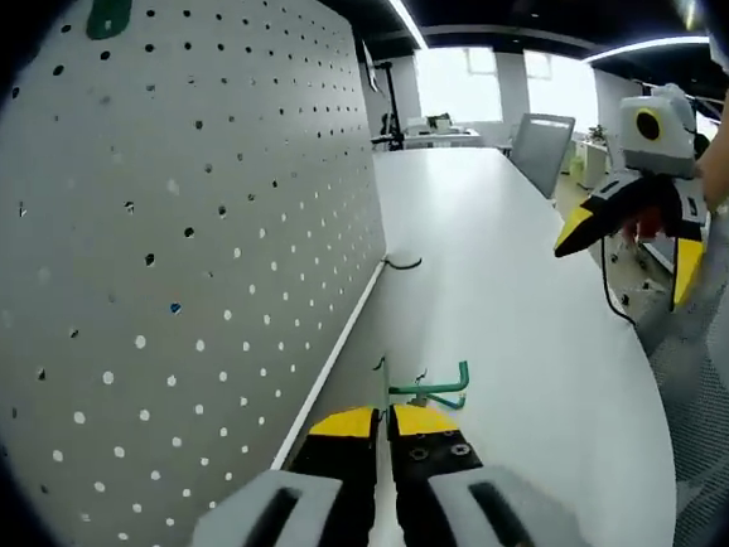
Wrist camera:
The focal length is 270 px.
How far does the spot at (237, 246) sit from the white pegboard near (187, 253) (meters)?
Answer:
The spot at (237, 246) lies at a distance from the white pegboard near (187, 253) of about 0.037 m.
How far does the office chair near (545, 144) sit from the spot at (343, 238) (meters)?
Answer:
The office chair near (545, 144) lies at a distance from the spot at (343, 238) of about 1.035 m.
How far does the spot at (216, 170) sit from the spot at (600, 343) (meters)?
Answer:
The spot at (216, 170) lies at a distance from the spot at (600, 343) of about 0.369 m.
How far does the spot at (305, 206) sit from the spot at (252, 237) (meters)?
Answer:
The spot at (305, 206) lies at a distance from the spot at (252, 237) of about 0.067 m.
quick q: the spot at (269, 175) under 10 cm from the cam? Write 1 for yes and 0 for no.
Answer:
0
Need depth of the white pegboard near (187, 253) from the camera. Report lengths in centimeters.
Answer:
Seen from the camera, the white pegboard near (187, 253) lies at a depth of 11.2 cm.
